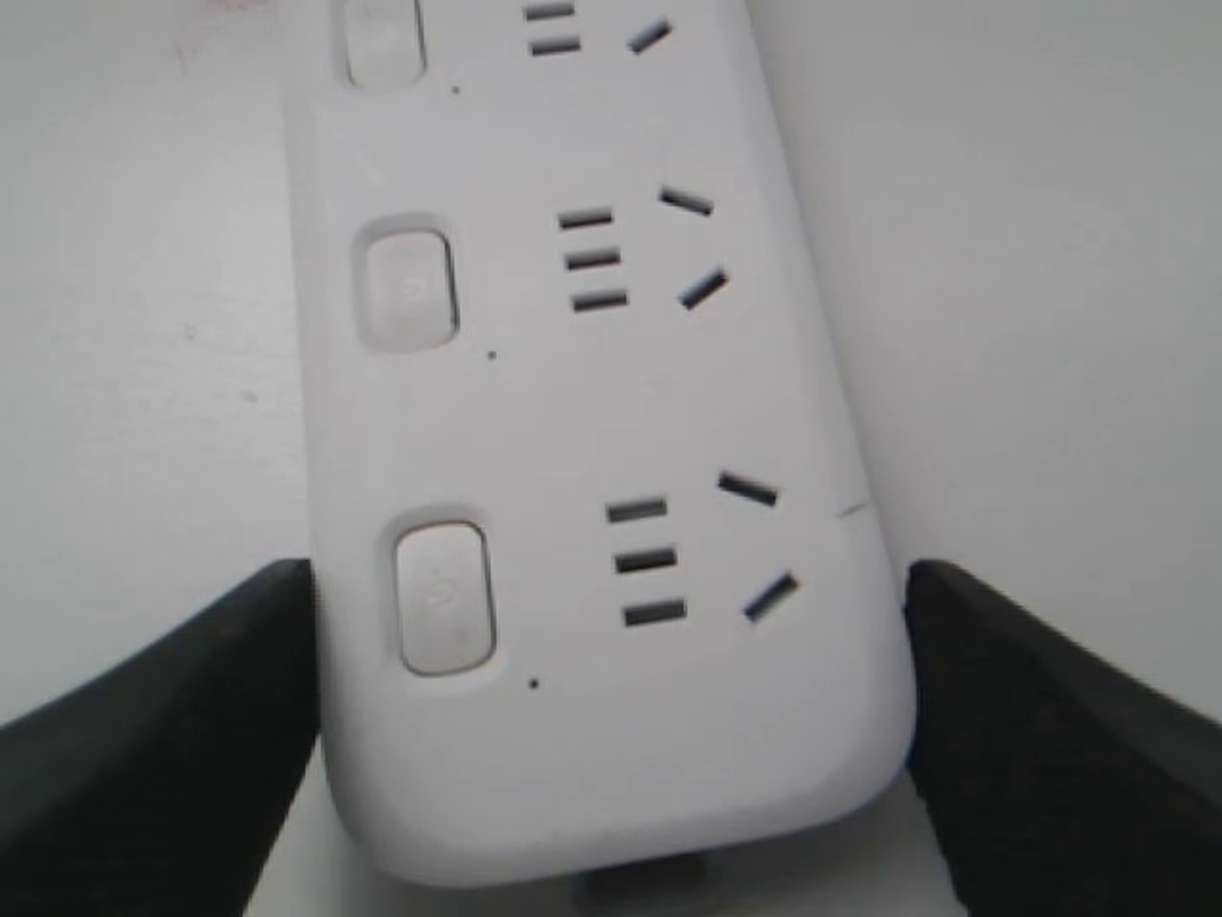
Width of the switch at (x=440, y=558) please.
0.4 in
Before I go further, how long is the switch at (x=440, y=558)?
0.7 in
Compute the depth of the switch at (x=440, y=558) in camera coordinates.
4.4 in
